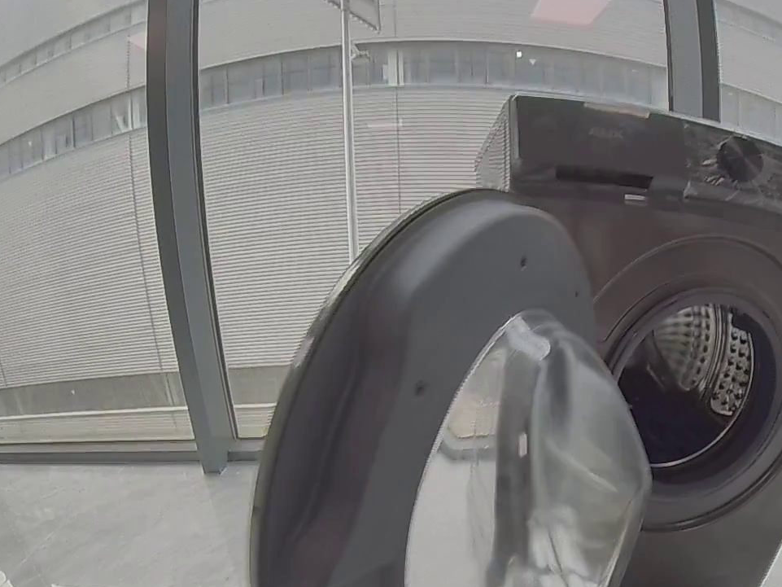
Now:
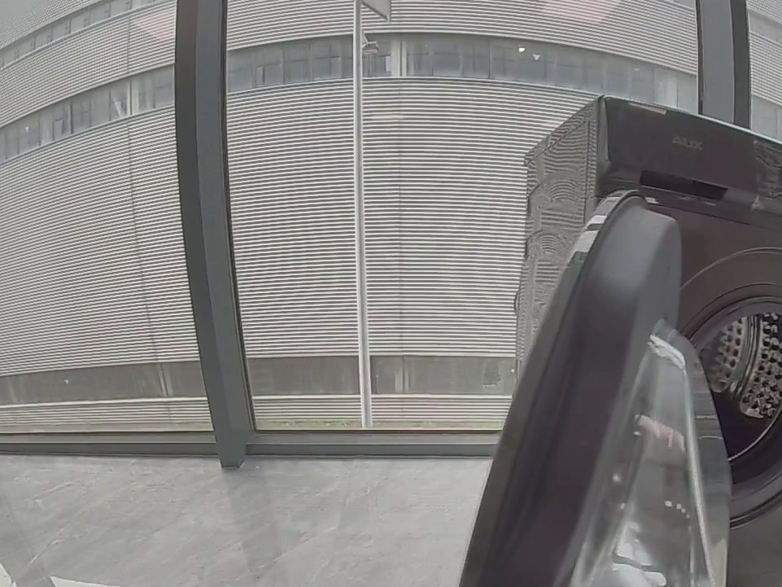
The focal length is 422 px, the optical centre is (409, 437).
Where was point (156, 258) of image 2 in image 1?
[138, 273]
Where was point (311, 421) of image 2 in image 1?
hidden
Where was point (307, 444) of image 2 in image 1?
hidden
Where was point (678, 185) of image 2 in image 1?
[601, 177]
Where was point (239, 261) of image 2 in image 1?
[228, 272]
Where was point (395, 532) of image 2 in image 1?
hidden
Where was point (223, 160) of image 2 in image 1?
[197, 174]
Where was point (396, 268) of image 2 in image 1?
hidden
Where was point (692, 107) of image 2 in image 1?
[662, 101]
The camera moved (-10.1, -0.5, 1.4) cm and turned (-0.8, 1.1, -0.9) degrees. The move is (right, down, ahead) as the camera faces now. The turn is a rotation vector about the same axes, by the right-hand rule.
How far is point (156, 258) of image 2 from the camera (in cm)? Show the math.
In image 1: (138, 273)
Lens distortion: too large to triangulate
Estimated depth ~ 110.8 cm
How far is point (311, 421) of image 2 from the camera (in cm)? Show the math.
In image 1: hidden, so can't triangulate
Estimated depth ~ 139.5 cm
